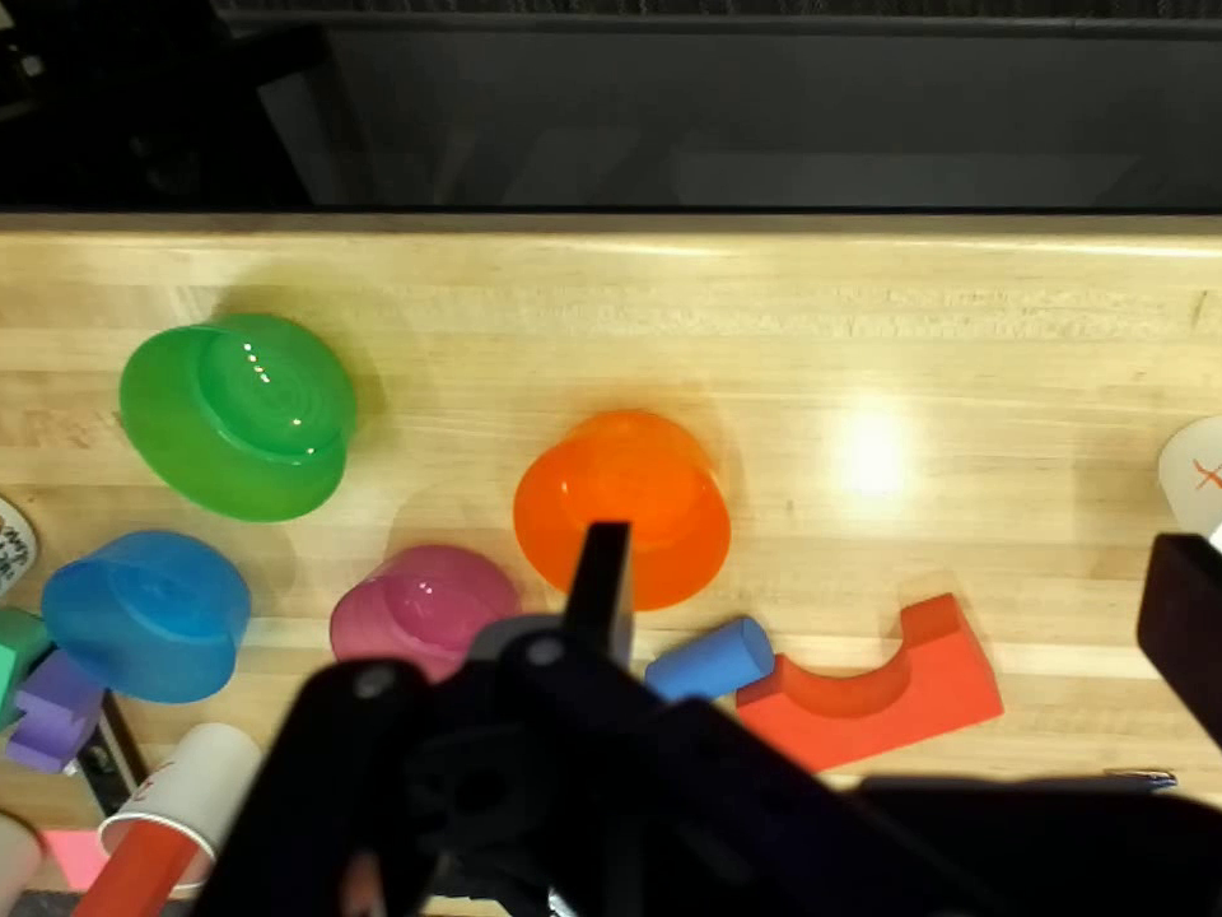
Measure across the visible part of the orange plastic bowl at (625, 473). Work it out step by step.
Actual span ≈ 11.1 cm
Edges: (564, 439), (689, 596)
Span in the image = sqrt((689 - 564)^2 + (596 - 439)^2) = 201 px
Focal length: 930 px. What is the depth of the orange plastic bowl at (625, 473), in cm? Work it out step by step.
Distance from the camera = focal length * actual span / span in the image = 930 * 11.1 / 201 = 51.4 cm
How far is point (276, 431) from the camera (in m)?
0.54
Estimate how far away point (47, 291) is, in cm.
50.1
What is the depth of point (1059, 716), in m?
0.62
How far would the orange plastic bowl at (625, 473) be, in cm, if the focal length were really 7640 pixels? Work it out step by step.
Distance from the camera = focal length * actual span / span in the image = 7640 * 11.1 / 201 = 421.9 cm
